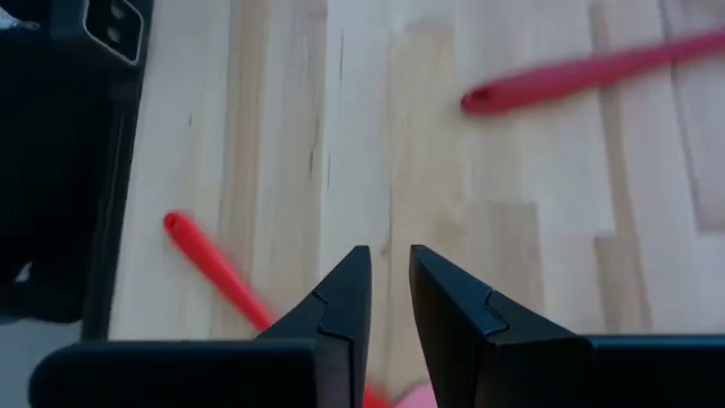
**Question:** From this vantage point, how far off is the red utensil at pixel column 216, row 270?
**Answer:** 23 centimetres

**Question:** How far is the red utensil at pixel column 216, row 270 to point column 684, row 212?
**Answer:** 28 centimetres

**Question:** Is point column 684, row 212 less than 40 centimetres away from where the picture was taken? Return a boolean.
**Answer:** True

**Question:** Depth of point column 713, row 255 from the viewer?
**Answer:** 20 centimetres

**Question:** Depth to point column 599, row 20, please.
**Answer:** 24 centimetres

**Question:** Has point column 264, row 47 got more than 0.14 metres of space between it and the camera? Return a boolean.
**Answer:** True

